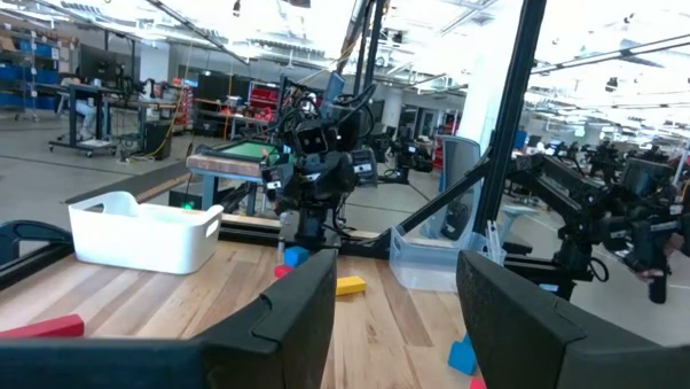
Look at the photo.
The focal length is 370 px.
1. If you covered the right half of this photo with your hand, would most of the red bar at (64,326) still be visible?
Yes.
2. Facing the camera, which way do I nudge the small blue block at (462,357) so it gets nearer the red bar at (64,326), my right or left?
Right.
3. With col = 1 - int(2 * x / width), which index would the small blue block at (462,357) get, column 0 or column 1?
Column 0.
